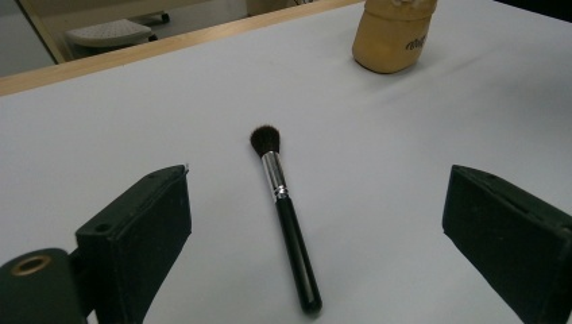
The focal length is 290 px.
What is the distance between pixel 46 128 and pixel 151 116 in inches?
3.72

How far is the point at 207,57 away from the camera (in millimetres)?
369

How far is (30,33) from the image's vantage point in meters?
1.062

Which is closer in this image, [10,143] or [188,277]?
[188,277]

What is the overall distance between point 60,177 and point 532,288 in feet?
0.938

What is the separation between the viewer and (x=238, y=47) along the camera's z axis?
0.387m

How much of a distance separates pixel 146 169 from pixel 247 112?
106 mm

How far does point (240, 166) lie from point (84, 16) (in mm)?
1330

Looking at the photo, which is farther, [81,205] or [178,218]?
[81,205]

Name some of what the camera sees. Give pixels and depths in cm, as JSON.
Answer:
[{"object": "black-handled makeup brush", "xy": [289, 226], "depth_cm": 19.0}, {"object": "wooden cup", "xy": [391, 41], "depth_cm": 31.0}]

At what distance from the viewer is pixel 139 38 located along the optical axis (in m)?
1.653

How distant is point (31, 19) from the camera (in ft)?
3.437

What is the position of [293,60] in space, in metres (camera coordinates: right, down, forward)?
(0.009, -0.126, 0.363)

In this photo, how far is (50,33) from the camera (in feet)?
3.653

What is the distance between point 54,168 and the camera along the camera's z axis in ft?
0.778

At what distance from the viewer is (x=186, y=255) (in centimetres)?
18.5

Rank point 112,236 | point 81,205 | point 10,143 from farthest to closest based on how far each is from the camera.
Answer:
point 10,143 → point 81,205 → point 112,236

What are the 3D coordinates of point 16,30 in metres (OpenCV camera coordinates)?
(-0.958, -0.468, 1.037)
